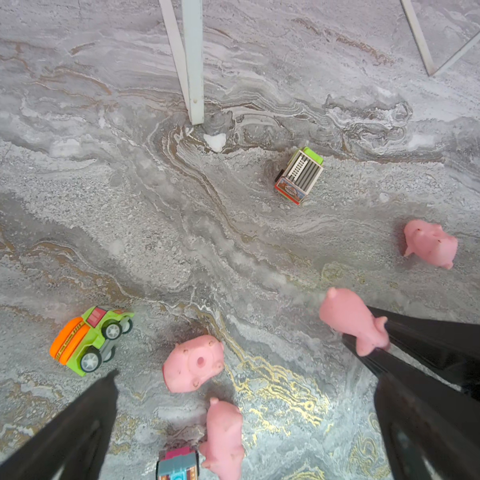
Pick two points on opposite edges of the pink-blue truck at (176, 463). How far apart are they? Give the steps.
True size ≈ 3.0 cm
Edge pixels: (156, 463), (199, 463)
Apparent size = 199 − 156 = 43 px
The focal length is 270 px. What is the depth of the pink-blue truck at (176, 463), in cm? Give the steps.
Distance = focal length × true size / apparent size = 270 × 3.0 / 43 = 18.8 cm
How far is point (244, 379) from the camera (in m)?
0.225
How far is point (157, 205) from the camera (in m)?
0.237
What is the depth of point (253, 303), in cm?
23.7
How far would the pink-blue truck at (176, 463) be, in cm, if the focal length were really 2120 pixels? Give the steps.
Distance = focal length × true size / apparent size = 2120 × 3.0 / 43 = 147.9 cm
